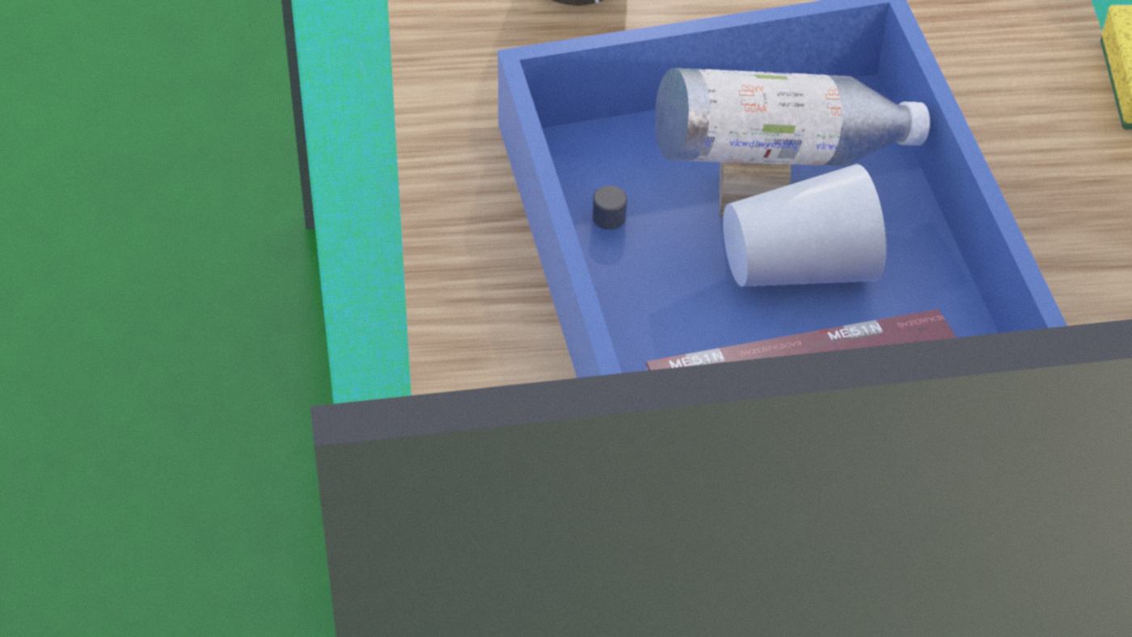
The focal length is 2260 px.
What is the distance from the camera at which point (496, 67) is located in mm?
1690

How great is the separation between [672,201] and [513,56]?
0.499 feet

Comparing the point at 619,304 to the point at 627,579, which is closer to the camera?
the point at 627,579

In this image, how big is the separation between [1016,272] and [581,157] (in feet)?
1.09

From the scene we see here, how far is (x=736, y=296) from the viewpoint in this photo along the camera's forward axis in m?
1.55

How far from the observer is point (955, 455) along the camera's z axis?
956 mm

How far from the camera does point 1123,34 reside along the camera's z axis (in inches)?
65.81

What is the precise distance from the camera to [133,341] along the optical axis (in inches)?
98.49

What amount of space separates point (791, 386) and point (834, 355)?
0.081 feet

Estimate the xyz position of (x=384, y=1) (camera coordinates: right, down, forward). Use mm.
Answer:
(-140, -244, 1736)

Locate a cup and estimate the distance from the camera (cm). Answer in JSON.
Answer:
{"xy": [808, 232], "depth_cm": 149.7}

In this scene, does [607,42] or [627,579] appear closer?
[627,579]

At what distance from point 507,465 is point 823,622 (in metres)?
0.21

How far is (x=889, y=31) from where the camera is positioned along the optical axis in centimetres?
164.5

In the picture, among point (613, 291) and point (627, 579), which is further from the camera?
point (613, 291)

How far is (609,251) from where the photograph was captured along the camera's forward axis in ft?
5.15

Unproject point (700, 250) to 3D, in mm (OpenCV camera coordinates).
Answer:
(94, -48, 1573)

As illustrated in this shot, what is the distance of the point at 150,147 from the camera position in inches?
105.95
